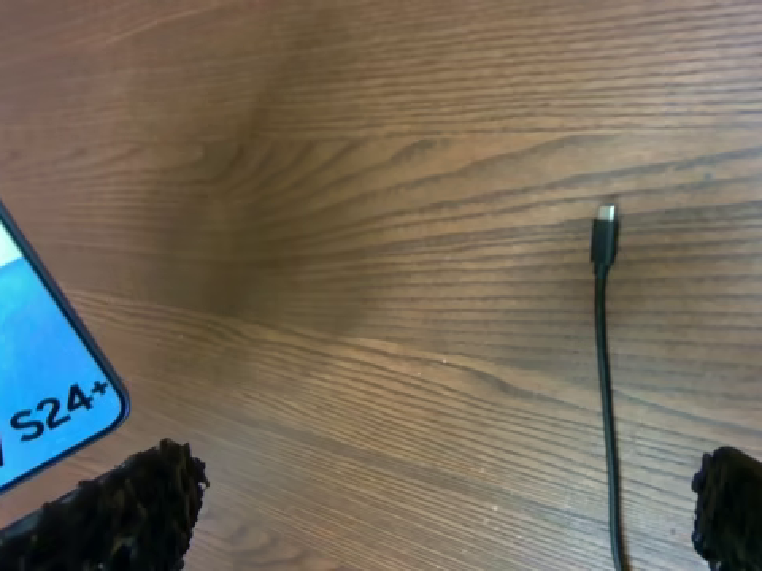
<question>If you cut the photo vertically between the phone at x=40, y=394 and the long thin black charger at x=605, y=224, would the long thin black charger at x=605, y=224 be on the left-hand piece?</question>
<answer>no</answer>
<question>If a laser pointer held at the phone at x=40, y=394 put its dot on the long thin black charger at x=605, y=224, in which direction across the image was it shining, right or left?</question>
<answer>right</answer>
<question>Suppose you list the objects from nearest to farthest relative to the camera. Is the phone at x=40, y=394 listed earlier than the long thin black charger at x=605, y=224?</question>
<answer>yes</answer>
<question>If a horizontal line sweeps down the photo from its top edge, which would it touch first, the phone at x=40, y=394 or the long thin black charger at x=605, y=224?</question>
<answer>the long thin black charger</answer>
